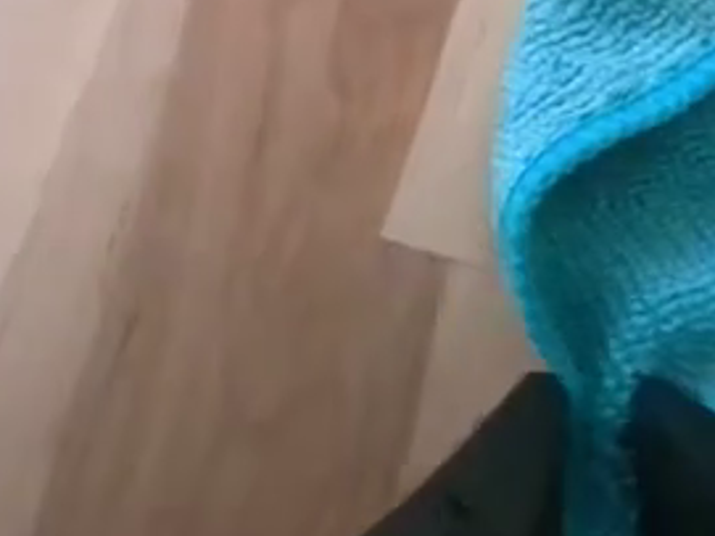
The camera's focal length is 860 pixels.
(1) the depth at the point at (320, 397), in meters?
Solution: 0.104 meters
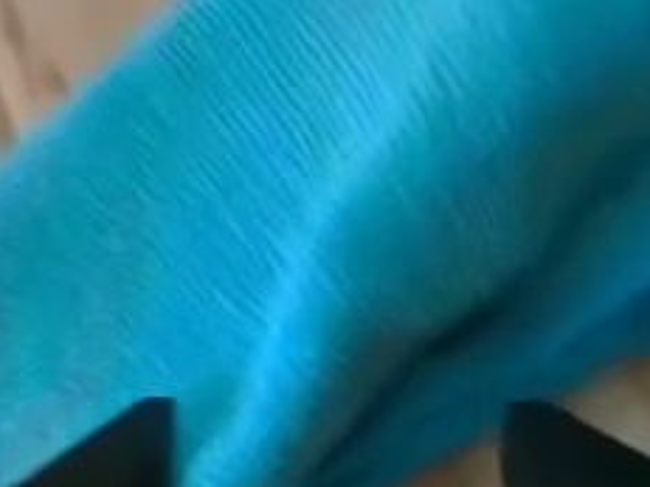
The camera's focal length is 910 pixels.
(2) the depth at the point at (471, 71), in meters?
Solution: 0.114 meters
